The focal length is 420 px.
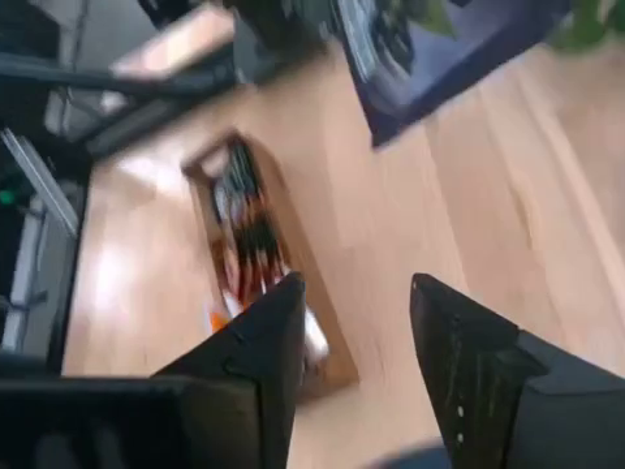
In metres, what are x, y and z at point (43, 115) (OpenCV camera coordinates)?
(-0.360, -0.160, 0.567)

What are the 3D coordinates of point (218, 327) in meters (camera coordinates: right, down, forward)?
(-0.066, 0.065, 0.297)

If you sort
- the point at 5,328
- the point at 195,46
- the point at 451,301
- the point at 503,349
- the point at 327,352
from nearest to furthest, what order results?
the point at 503,349 → the point at 451,301 → the point at 327,352 → the point at 195,46 → the point at 5,328

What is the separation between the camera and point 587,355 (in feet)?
0.827

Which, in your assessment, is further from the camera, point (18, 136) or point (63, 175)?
point (63, 175)

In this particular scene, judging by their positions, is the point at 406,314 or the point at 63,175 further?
the point at 63,175

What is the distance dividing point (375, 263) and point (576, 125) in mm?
177

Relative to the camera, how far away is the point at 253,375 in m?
0.062

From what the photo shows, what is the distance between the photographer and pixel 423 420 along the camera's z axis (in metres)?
0.285

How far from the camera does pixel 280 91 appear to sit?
1.554 ft

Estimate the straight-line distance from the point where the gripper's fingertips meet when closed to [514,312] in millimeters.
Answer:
213

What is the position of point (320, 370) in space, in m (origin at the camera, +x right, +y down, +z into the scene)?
(0.006, 0.088, 0.275)

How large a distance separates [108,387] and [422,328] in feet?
0.246

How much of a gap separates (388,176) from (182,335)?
9.89 inches

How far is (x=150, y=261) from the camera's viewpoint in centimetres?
48.6

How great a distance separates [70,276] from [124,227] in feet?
0.339

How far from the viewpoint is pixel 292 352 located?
0.302 feet

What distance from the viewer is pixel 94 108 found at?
0.643 m

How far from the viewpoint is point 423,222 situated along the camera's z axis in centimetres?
33.5

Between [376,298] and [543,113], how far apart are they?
0.189 m

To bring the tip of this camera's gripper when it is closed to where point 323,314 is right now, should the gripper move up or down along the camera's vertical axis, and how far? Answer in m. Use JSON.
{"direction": "down", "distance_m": 0.044}

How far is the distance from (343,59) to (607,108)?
9.80 inches

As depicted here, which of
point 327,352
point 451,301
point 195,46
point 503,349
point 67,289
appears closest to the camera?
point 503,349

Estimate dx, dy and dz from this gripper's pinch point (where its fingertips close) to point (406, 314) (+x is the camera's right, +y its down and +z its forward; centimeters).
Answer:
(5.9, 4.2, 20.8)

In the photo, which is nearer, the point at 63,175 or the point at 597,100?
the point at 597,100

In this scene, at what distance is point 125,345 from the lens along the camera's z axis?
0.457 m

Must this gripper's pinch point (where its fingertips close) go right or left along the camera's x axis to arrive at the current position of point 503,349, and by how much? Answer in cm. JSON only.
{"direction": "right", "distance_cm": 2.0}
